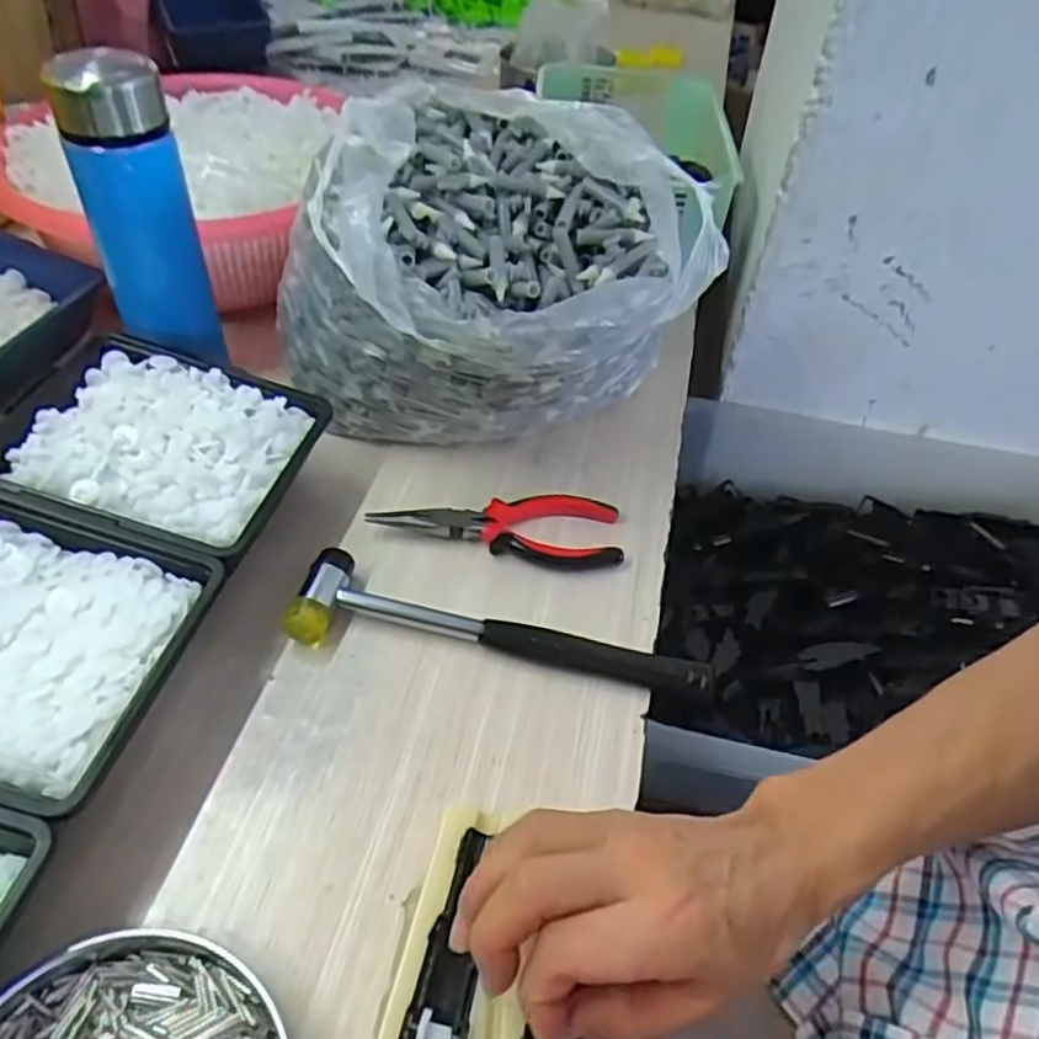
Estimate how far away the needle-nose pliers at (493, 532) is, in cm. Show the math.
Opposite edges: (364, 519), (619, 519)
Real span across the view ≈ 16.5 cm
Span in the image = 619 − 364 = 255 px
Focal length ≈ 790 px
Depth = focal length × real span ÷ span in the image = 790 × 16.5 ÷ 255 = 51.1 cm
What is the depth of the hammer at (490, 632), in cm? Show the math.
Opposite edges: (287, 608), (708, 666)
Real span across the view ≈ 24.7 cm
Span in the image = √((708 − 287)² + (666 − 608)²) = 425 px
Depth = focal length × real span ÷ span in the image = 790 × 24.7 ÷ 425 = 45.9 cm
